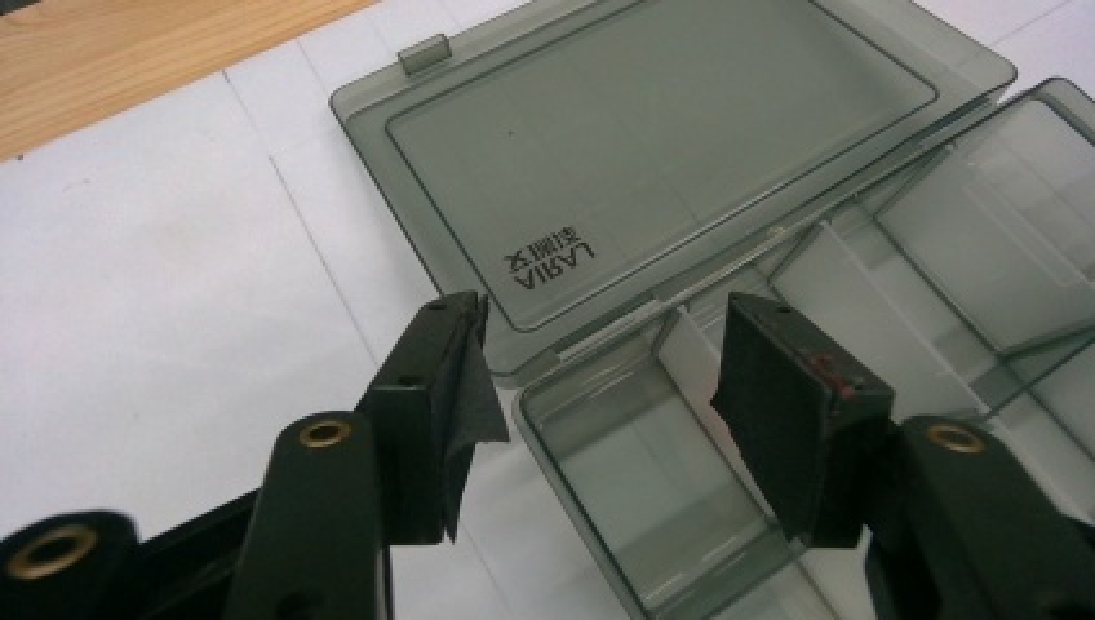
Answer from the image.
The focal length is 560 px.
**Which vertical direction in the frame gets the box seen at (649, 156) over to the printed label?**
down

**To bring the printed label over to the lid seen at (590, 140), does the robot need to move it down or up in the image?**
up

